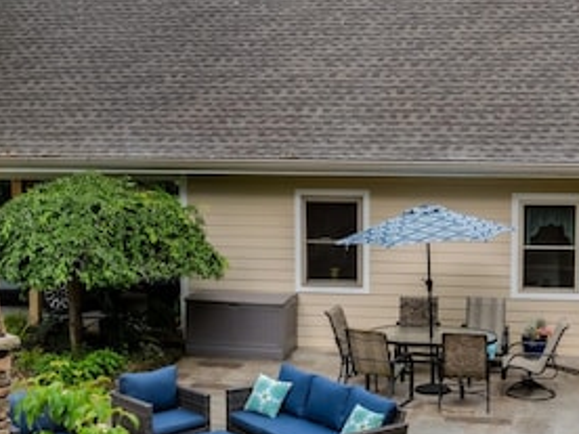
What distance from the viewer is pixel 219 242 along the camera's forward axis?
13.3m

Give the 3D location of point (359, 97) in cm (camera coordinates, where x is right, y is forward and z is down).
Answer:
(106, 1345, -177)

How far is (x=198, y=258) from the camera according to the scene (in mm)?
11978

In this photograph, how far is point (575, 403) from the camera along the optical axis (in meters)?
9.84

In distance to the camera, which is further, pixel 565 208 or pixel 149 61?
pixel 149 61

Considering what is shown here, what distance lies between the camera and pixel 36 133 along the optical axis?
552 inches

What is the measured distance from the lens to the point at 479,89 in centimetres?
1319

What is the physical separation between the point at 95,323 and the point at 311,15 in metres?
6.12

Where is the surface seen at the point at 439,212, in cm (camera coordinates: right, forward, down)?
(183, 1086, -5)

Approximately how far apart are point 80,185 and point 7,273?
1527 millimetres

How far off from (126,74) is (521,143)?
646cm

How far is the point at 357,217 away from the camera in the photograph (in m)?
12.9

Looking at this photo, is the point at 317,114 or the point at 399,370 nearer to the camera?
the point at 399,370

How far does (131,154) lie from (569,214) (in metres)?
6.24

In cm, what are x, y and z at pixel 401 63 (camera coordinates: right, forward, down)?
(176, 1398, -237)

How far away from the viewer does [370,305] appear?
12891mm

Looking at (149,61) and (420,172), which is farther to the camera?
(149,61)

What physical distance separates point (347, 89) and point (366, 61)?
76cm

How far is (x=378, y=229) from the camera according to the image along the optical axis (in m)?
10.7

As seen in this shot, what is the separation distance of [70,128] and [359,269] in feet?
15.8

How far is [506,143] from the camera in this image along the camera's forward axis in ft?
39.8
